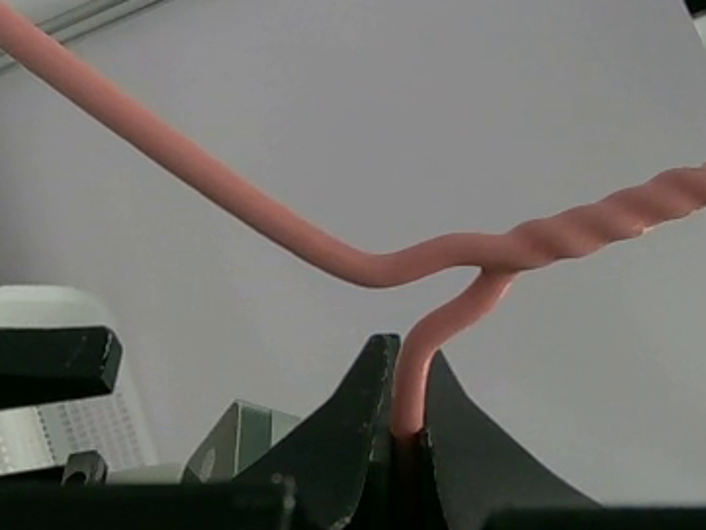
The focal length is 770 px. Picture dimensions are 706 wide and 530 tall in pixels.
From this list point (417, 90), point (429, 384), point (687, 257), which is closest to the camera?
point (429, 384)

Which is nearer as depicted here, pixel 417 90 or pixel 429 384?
pixel 429 384

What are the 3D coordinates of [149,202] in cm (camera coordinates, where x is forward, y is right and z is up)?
(101.9, -26.6, 8.2)

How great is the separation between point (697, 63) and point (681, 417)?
42.4 cm

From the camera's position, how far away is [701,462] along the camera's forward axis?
33.84 inches

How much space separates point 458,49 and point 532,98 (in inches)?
4.44

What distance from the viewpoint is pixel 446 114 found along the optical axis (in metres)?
0.950

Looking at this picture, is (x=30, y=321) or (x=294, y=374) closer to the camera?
(x=30, y=321)

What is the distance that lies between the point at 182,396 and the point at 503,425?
40.9 centimetres

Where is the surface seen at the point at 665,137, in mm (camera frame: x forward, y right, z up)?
(897, 378, 153)

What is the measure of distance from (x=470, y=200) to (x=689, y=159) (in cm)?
26.7

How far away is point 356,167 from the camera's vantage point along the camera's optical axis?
0.969 m

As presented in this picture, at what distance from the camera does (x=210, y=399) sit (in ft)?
3.255

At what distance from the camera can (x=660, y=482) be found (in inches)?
34.14

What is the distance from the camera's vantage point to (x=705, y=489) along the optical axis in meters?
0.857

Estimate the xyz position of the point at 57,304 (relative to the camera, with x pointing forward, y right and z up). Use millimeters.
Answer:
(913, -345, -46)

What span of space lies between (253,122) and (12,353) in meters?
0.793

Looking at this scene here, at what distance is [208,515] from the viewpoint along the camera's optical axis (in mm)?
34

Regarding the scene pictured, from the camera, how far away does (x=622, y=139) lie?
2.976ft

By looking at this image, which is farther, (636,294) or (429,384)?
(636,294)

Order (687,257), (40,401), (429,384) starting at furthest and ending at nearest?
1. (687,257)
2. (40,401)
3. (429,384)

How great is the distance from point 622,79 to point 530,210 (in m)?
0.196

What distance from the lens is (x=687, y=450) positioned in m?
0.864
